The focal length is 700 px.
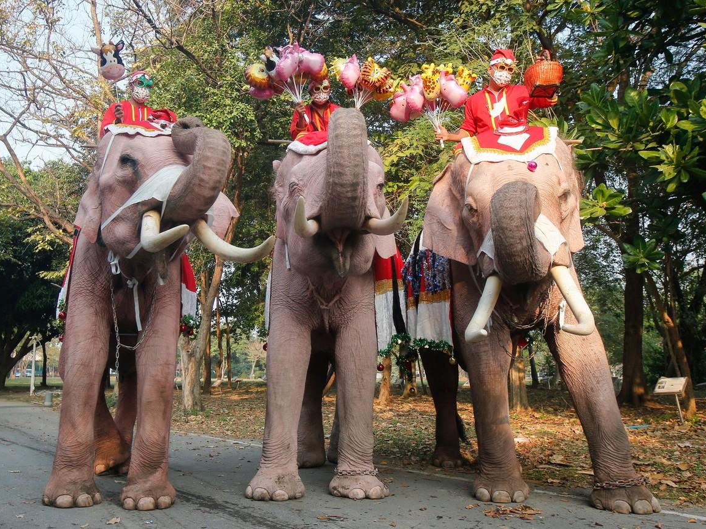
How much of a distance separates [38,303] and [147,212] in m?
22.8

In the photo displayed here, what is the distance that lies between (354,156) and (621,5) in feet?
11.2

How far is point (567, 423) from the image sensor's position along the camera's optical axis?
1306 cm

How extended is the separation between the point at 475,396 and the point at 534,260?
138 cm

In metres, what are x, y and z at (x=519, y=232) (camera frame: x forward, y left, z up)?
(4.71, -1.12, 0.22)

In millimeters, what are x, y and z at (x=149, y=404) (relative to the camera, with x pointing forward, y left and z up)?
(5386, 1570, -1081)

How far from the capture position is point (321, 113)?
7.02 metres

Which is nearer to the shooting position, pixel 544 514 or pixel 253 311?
pixel 544 514

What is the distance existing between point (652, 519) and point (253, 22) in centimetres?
1342

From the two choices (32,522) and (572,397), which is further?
(572,397)

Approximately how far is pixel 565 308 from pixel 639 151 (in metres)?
1.54

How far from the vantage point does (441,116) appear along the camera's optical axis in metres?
7.10

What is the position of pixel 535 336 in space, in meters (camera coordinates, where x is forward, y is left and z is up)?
(7.95, -2.08, -0.82)

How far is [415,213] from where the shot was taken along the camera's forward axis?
12.9 m

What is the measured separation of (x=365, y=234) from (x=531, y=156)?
1460 millimetres

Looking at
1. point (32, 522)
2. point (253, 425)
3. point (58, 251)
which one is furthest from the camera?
point (58, 251)

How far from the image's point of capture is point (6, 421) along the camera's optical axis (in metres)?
14.2

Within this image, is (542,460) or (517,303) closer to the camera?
(517,303)

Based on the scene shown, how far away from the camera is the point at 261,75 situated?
7064 millimetres

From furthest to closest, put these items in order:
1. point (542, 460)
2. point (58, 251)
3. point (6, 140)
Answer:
1. point (58, 251)
2. point (6, 140)
3. point (542, 460)

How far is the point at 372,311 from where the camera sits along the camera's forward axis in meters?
5.98

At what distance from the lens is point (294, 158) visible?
20.1 ft

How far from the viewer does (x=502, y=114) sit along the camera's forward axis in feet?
22.0
